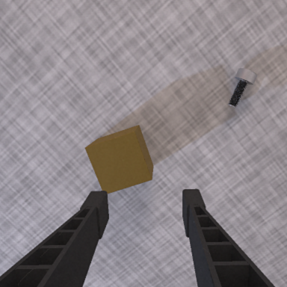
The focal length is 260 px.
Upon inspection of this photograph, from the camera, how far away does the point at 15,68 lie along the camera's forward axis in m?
0.22

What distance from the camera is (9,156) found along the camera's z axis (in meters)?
0.23

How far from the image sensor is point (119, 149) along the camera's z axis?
0.606 feet

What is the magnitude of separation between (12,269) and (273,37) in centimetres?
21.9

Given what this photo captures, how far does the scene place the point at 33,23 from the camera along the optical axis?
209 millimetres

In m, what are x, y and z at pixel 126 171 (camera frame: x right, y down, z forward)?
(-0.012, 0.021, 0.187)

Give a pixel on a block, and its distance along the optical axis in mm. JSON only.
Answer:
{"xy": [120, 159], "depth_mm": 186}

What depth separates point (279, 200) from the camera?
222 mm

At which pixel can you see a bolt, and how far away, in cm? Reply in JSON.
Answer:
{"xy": [243, 80], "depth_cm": 19.5}

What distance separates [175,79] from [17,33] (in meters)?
0.13

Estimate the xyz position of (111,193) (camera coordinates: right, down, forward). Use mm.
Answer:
(-29, 45, 232)

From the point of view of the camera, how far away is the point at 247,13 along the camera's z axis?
0.644 feet

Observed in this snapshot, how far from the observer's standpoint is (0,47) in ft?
0.70

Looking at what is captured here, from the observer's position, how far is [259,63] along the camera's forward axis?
0.20 meters
